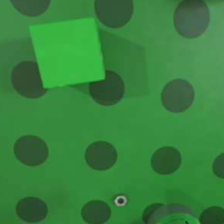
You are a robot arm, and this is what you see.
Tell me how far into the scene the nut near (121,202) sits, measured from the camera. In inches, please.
8.1 in from the camera.
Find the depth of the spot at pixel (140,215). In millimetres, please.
It's 213 mm away.
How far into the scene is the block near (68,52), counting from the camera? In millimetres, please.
It's about 139 mm away.
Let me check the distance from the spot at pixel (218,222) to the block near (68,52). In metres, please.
Best guess: 0.209 m.
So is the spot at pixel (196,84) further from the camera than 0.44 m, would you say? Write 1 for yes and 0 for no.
0
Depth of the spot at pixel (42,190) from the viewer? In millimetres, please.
Close to 206 mm.
